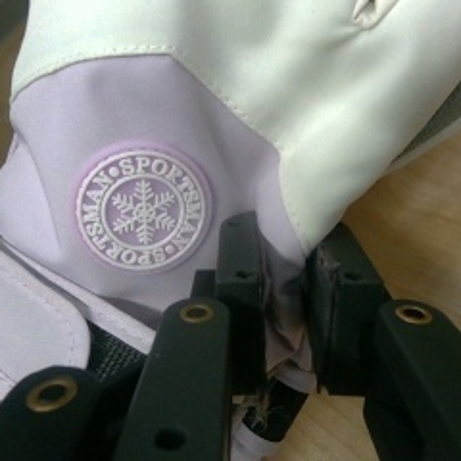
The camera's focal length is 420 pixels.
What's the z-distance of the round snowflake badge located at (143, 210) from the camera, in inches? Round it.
4 inches
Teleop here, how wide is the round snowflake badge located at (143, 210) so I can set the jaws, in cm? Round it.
3 centimeters
